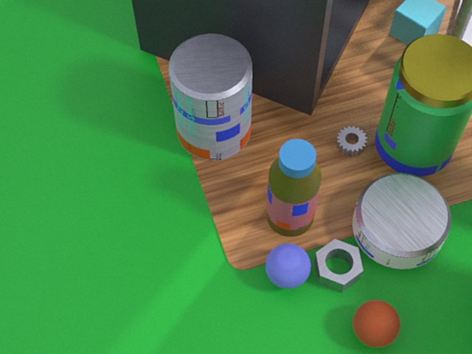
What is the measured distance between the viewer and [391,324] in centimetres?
63.2

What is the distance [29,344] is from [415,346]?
1.095ft

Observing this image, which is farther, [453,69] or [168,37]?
[168,37]

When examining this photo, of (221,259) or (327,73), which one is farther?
(327,73)

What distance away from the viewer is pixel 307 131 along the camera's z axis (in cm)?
76.6

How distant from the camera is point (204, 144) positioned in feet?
2.36

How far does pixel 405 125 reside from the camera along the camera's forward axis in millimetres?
672

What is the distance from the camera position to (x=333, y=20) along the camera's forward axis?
81.6cm

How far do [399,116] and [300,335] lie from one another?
211 millimetres

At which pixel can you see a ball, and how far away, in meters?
(287, 265), 0.654 meters

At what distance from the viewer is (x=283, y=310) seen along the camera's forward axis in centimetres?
67.6

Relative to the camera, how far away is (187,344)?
0.66m

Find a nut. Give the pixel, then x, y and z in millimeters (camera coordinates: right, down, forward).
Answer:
(343,254), at (97, 70, 690)

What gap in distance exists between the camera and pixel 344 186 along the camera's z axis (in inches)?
28.96

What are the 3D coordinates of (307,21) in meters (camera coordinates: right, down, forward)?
(0.062, -0.135, 0.660)

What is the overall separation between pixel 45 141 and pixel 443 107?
0.39 meters

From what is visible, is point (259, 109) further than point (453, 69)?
Yes

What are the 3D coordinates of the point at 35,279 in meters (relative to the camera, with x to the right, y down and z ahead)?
(-0.181, 0.093, 0.692)

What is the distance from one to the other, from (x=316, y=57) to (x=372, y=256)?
188 mm
